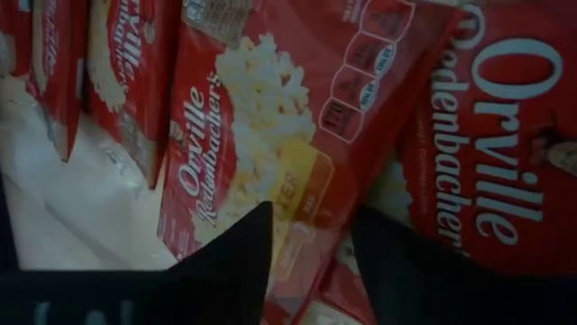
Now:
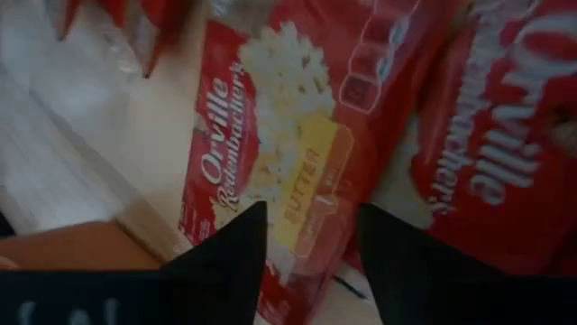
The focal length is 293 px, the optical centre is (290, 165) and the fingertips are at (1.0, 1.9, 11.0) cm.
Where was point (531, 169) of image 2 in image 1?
[537, 200]
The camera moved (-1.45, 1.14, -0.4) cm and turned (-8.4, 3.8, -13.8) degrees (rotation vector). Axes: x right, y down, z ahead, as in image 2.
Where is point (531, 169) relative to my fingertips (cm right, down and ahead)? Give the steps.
Same point in image 1: (537, 200)
Lens distortion: small
Without the rotation = (537, 200) rotated by (8.4, -3.8, 13.8) degrees = (492, 208)
Shift in x = 492 - 531 = -39 px
Pixels from centre = 492 - 290 = 202 px
Depth = (focal length × move right - pixels from centre × move ahead) / shift = (293 × (-1.45) - 202 × (-0.4)) / (-39) = (-424.85 - (-80.8)) / (-39) = -344.05 / (-39) = 8.8 cm
Right of the camera = (x - centre x) × depth / focal length = (531 - 290) × 8.8 / 293 = 7.2 cm
Down from the camera = (y - centre y) × depth / focal length = (169 - 165) × 8.8 / 293 = 0.1 cm
Offset = (right, down, depth) - fingertips = (7.2, 0.1, 8.8) - (1.0, 1.9, 11.0) = (6.2, -1.8, -2.2) cm
Between the fingers? no
